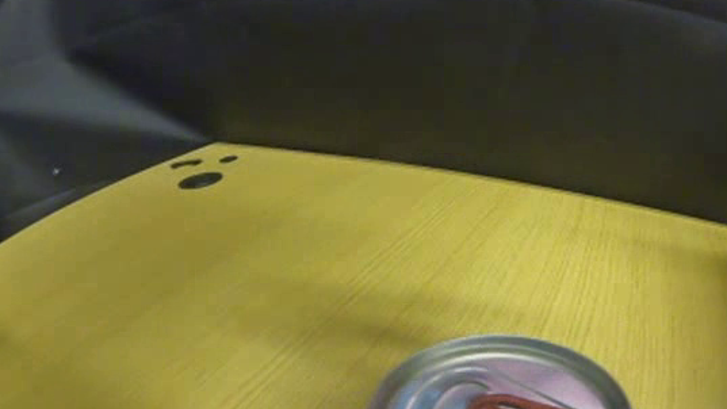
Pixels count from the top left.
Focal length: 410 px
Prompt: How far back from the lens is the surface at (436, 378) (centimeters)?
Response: Depth: 9.9 cm.

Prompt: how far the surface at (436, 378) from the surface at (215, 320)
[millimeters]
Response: About 204 mm, straight-line.

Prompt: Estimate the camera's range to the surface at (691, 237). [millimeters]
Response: Approximately 294 mm.

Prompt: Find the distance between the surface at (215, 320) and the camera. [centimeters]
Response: The camera is 25.8 cm from the surface at (215, 320).

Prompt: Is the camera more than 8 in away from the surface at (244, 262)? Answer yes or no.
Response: Yes

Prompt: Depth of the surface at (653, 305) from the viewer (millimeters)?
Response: The depth is 216 mm.

